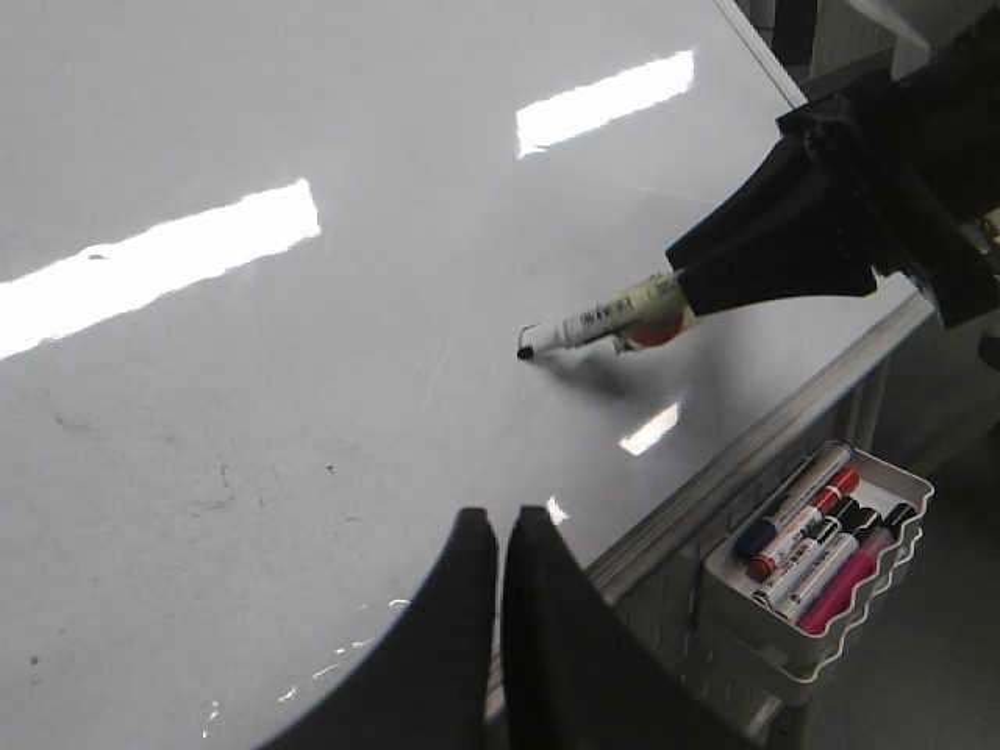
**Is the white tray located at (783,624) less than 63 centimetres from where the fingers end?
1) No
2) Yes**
2)

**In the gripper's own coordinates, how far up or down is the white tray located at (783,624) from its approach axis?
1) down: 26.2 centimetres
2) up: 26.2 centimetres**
1)

